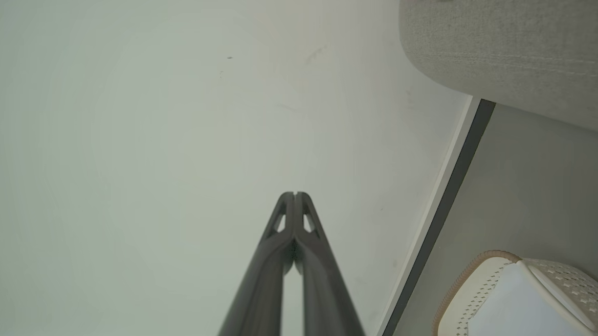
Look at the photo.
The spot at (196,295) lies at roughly 747 mm from the camera.
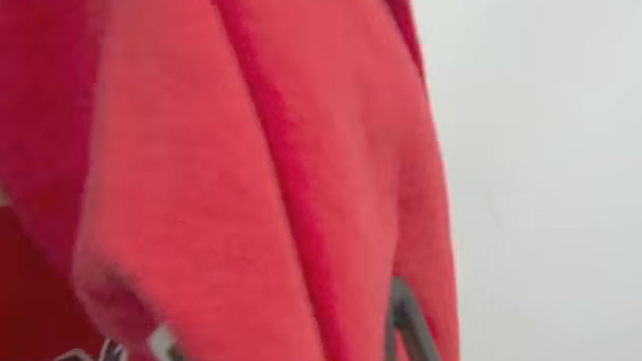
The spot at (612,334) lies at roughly 529 mm from the camera.
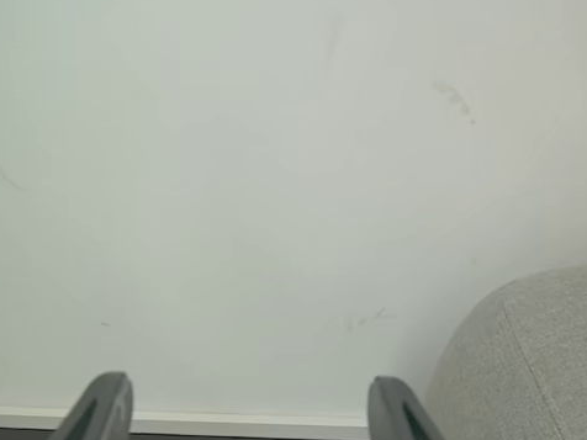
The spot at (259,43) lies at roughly 551 mm from the camera.
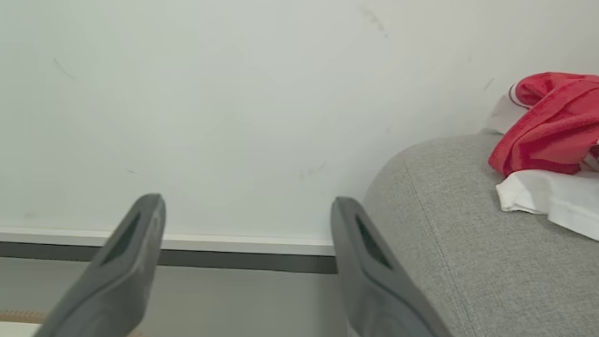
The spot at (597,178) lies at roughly 311 mm from the camera.
